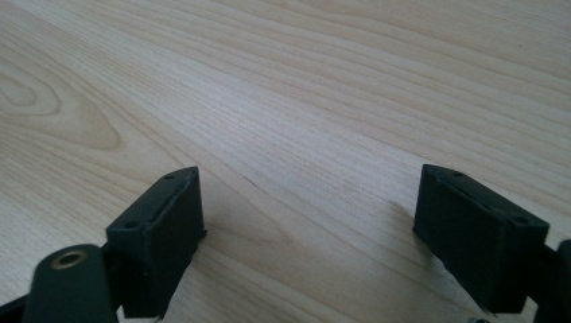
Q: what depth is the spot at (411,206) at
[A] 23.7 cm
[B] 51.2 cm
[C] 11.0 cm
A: [C] 11.0 cm
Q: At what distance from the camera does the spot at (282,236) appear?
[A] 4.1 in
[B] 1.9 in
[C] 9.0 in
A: [A] 4.1 in
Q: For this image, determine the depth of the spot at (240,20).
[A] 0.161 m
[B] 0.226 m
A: [A] 0.161 m
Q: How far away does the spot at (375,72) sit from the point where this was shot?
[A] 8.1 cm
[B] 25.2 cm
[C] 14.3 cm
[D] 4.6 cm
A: [C] 14.3 cm
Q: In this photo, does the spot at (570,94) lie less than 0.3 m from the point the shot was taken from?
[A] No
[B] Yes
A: [B] Yes
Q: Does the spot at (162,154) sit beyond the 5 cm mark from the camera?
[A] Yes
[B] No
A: [A] Yes
